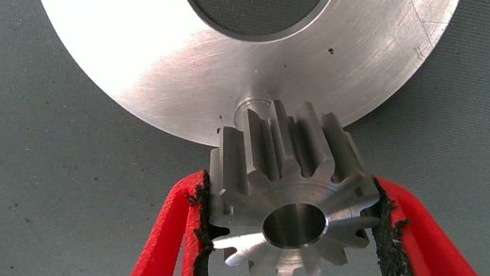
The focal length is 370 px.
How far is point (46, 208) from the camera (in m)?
0.154
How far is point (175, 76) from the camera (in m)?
0.126
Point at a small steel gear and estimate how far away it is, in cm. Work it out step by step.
Pixel: (293, 194)
Edges: (212, 192), (376, 188)
Span in the image = sqrt((376 - 212)**2 + (192 - 188)**2) = 164 px
Physical span ~ 3.8 cm
Depth = focal length * physical span / span in the image = 370 * 3.8 / 164 = 8.6 cm
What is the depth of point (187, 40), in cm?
12.0
